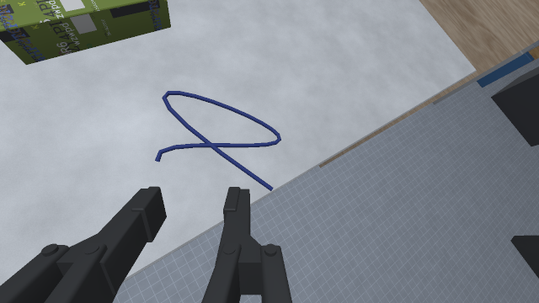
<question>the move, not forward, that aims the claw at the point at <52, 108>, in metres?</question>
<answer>left: 0.168; up: 0.021</answer>
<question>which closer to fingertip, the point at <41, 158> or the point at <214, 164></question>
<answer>point at <214, 164></answer>
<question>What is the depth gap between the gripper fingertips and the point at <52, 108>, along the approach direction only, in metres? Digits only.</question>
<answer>0.119</answer>
